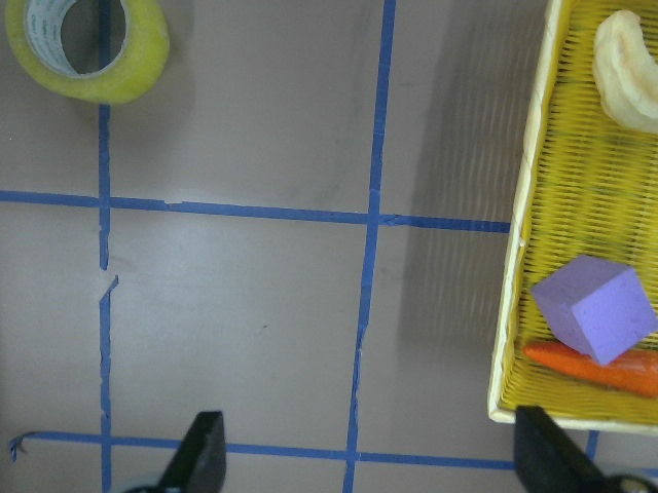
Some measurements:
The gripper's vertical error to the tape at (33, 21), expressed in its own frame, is 212 mm up.
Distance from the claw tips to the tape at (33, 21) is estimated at 397 mm.
